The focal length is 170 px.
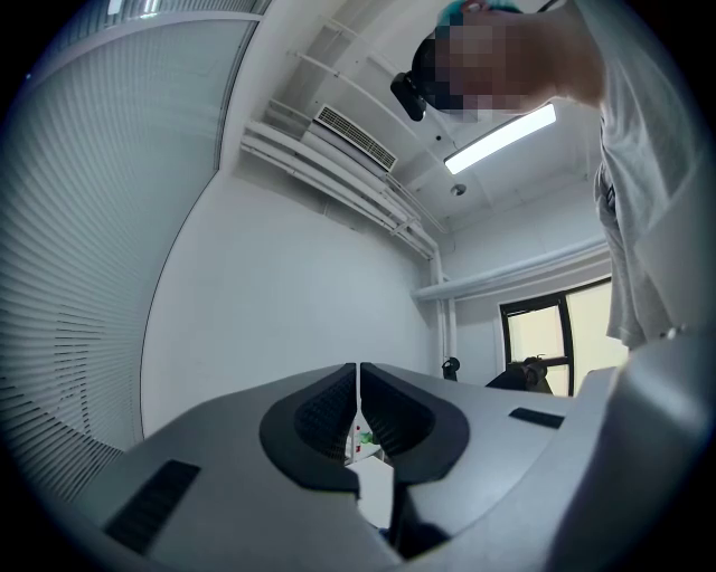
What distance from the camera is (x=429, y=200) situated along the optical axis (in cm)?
231.8

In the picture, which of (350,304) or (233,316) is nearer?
(233,316)

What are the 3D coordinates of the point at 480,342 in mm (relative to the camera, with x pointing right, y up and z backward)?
(1675, -788, -1931)

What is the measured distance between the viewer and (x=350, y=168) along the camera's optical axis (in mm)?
1443

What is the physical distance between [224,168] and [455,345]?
10.581 ft

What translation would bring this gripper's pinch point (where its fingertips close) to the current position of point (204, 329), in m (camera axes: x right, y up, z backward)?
(-1.039, -0.248, -0.782)

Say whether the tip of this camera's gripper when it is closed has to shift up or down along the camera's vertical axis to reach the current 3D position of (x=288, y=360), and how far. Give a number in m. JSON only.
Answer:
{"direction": "down", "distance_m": 0.552}

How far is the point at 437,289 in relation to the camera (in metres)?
2.18

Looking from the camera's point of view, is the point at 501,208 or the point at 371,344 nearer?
the point at 371,344

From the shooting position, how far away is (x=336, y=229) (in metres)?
1.92

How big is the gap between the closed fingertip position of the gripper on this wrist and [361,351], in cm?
169.8

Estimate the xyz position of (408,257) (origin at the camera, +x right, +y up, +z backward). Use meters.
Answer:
(0.875, 0.459, -2.761)

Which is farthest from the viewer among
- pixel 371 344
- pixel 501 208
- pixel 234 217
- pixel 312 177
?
pixel 501 208

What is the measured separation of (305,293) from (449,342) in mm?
2015

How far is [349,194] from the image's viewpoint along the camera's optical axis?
5.462 feet

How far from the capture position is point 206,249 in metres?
1.03

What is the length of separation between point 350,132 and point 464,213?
2.24 m

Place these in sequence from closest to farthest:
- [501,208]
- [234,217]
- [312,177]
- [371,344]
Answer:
1. [234,217]
2. [312,177]
3. [371,344]
4. [501,208]

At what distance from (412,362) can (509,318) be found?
157.8 centimetres

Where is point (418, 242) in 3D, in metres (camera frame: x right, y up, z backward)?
(0.917, 0.618, -2.378)

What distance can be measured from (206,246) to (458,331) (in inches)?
119.52

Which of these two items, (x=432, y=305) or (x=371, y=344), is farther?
(x=432, y=305)

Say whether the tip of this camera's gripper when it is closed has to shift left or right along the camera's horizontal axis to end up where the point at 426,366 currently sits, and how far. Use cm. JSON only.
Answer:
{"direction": "right", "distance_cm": 104.3}

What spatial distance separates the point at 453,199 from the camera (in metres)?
2.21

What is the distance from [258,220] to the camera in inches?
53.87

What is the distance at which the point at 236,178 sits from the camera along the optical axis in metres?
1.29

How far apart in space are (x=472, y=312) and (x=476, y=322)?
153mm
